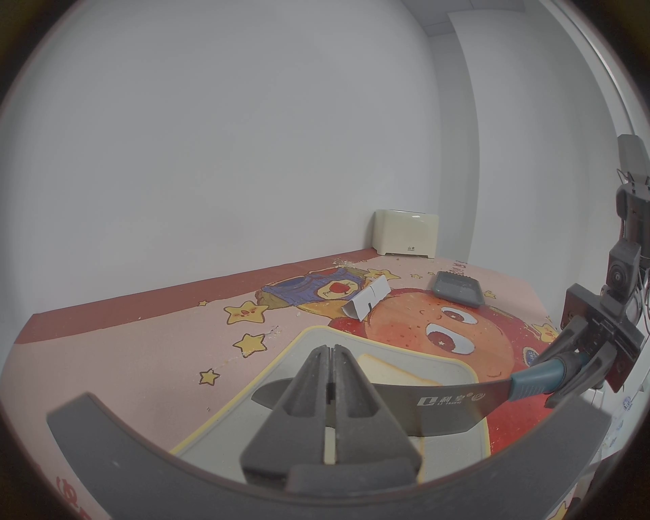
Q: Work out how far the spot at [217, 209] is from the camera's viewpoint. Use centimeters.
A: Roughly 31.5 cm.
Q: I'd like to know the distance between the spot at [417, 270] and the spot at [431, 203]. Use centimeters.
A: Roughly 89.5 cm.
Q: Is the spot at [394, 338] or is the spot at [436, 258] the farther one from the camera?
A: The spot at [436, 258].
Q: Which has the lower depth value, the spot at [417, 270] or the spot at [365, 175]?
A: The spot at [417, 270].
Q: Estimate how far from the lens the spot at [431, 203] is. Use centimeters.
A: Roughly 109.4 cm.
